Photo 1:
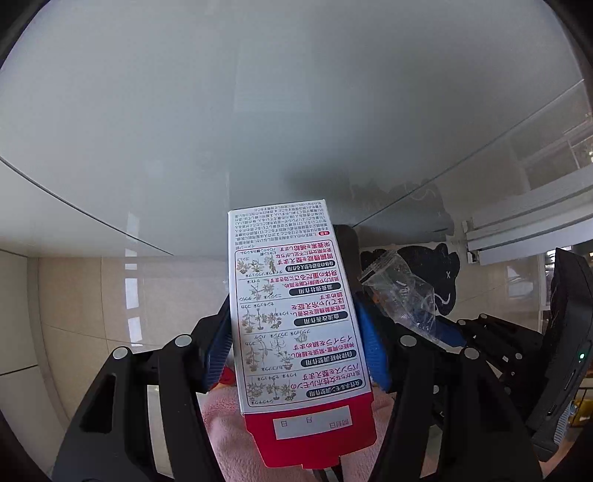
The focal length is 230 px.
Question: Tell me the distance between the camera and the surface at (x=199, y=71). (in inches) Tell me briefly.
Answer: It's roughly 2.7 inches from the lens.

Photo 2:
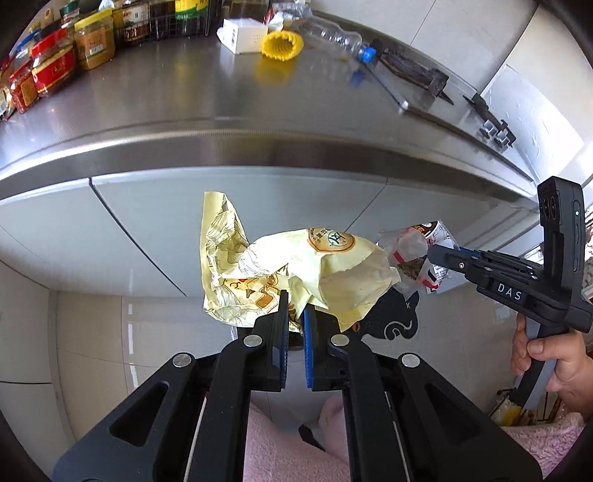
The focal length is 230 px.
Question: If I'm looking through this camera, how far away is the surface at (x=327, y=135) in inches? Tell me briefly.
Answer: 6.9 inches or so.

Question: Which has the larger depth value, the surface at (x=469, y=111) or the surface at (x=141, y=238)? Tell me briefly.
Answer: The surface at (x=469, y=111) is the more distant one.

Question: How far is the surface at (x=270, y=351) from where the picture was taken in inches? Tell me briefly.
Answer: I'd estimate 2.8 inches.

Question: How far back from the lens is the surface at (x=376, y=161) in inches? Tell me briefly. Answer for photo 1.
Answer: Estimated at 6.3 inches.

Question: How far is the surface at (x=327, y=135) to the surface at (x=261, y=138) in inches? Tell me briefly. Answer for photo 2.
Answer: It's about 2.2 inches.

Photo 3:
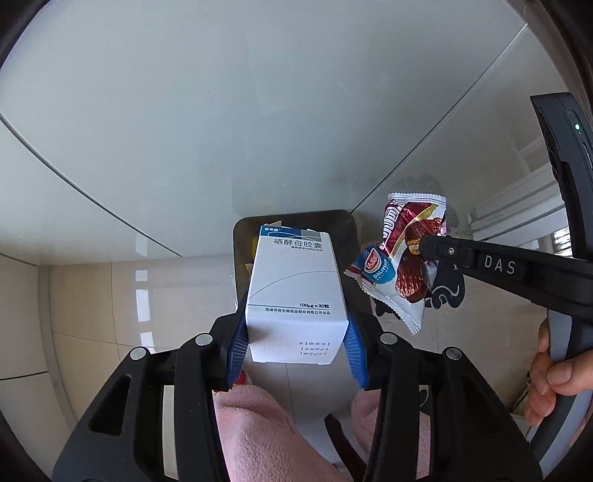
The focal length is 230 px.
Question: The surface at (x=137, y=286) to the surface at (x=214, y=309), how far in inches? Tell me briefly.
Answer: Around 11.1 inches.

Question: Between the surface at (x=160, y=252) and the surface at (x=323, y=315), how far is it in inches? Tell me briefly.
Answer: Roughly 21.2 inches in a straight line.

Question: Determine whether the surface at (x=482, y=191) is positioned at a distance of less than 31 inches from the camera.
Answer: yes

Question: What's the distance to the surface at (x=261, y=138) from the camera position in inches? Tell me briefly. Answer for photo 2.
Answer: It's about 6.4 inches away.

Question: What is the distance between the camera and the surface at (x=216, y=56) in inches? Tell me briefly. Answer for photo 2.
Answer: Looks like 8.4 inches.

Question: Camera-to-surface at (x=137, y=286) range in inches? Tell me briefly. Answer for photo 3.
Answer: Approximately 23.6 inches.

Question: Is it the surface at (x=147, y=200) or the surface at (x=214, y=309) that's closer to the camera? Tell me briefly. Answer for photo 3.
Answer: The surface at (x=147, y=200) is the nearer one.

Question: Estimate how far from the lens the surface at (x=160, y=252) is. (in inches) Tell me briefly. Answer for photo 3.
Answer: Around 19.6 inches.

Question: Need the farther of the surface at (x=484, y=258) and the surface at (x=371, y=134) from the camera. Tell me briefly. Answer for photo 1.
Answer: The surface at (x=484, y=258), it's more distant.

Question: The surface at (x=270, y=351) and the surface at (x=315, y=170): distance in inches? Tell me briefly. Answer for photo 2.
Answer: Just about 7.9 inches.

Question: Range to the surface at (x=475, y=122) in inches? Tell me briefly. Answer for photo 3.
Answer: Close to 5.9 inches.

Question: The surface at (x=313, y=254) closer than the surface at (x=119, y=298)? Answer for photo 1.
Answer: yes

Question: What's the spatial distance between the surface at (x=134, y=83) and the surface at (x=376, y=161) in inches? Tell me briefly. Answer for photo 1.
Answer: Roughly 6.5 inches in a straight line.

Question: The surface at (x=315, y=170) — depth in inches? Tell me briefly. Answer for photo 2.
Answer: The surface at (x=315, y=170) sits about 9.3 inches away.

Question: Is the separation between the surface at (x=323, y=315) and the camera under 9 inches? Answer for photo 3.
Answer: yes

